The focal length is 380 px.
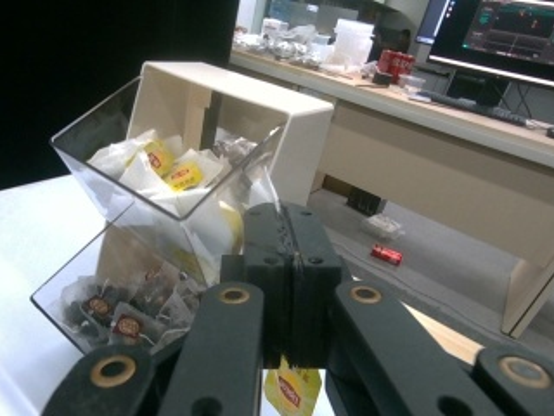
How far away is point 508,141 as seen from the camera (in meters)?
1.344

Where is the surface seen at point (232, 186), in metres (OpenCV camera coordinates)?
(-0.027, -0.013, 0.224)

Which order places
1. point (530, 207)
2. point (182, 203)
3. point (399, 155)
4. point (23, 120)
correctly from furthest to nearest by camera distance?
point (399, 155) → point (530, 207) → point (23, 120) → point (182, 203)

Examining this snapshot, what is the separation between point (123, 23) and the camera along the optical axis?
102.3 centimetres

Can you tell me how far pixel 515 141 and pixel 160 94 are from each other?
1.369 metres

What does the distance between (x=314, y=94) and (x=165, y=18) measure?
0.731 m

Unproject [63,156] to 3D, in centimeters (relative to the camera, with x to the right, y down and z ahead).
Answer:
(-14.2, -3.4, 23.8)

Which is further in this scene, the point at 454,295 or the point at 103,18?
the point at 454,295

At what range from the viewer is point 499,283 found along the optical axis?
1904mm

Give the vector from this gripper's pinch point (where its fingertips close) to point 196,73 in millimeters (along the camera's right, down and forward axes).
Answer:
(-60, -109, 169)

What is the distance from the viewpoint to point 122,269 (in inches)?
12.99

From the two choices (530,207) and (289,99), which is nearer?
(289,99)

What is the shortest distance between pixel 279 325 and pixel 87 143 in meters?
0.236

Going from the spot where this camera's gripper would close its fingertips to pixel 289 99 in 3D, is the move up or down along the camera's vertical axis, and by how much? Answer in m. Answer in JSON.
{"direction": "up", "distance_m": 0.082}

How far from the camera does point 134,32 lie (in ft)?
3.472

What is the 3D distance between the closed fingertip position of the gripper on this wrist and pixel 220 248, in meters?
0.138

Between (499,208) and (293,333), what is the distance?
1579 mm

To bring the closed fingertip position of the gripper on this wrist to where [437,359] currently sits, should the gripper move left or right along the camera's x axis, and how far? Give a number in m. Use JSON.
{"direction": "right", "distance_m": 0.025}

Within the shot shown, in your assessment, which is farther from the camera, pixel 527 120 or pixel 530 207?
pixel 527 120

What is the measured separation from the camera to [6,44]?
803 millimetres

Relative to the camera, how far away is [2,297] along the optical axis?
1.175 feet

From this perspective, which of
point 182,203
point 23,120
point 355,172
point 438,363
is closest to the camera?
point 438,363

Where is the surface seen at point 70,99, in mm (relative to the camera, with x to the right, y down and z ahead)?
(-571, -299, 985)

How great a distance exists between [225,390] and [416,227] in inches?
91.20

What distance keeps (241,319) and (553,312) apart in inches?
85.76

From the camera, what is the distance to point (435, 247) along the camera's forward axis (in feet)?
6.840

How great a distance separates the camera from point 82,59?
3.179 feet
